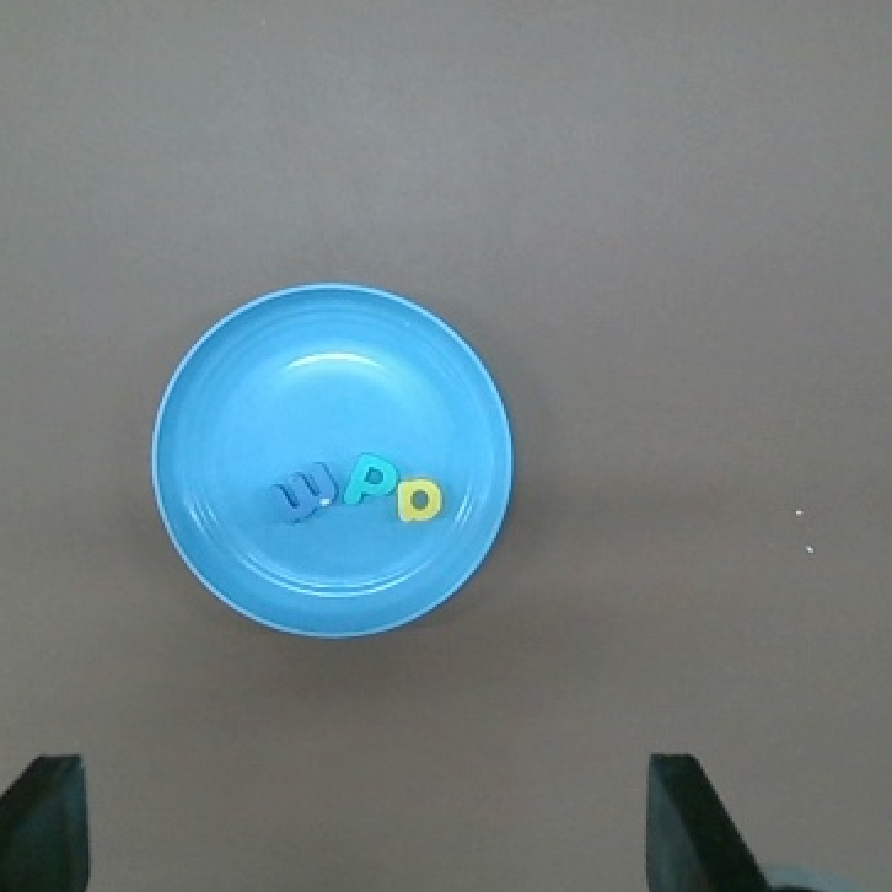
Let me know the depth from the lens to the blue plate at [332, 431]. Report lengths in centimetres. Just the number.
54.1
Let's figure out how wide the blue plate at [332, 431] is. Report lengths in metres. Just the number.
0.197
